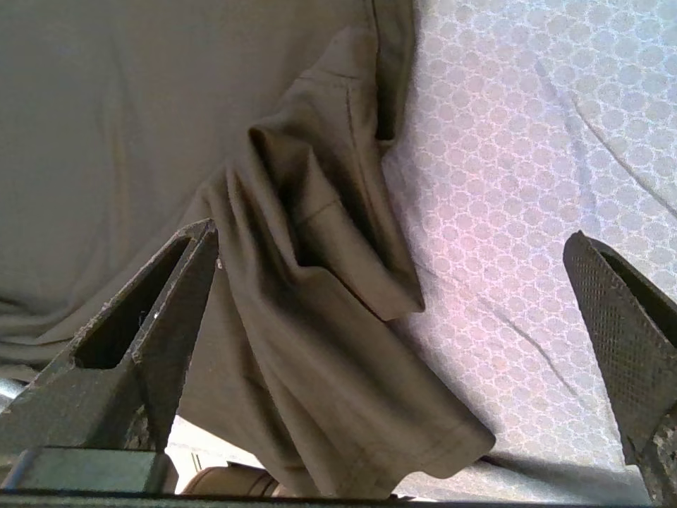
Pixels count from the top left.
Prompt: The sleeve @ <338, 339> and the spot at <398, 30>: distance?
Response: 13.3 cm

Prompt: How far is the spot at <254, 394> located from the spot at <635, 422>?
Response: Somewhere around 19.5 cm.

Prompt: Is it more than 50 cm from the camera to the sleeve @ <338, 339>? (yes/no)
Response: no

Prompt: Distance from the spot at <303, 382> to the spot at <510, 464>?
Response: That's roughly 10.4 cm.

